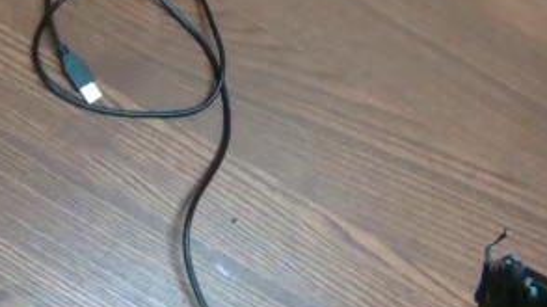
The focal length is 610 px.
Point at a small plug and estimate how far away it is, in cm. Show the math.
Location: (75, 66)
Edges: (62, 50), (96, 101)
Apparent span = sqrt((96 - 62)**2 + (101 - 50)**2) = 61 px
Actual span ~ 4.7 cm
Depth = focal length * actual span / apparent span = 610 * 4.7 / 61 = 47.0 cm
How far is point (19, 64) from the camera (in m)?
0.452
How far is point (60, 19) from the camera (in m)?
0.478
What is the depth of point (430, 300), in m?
0.464
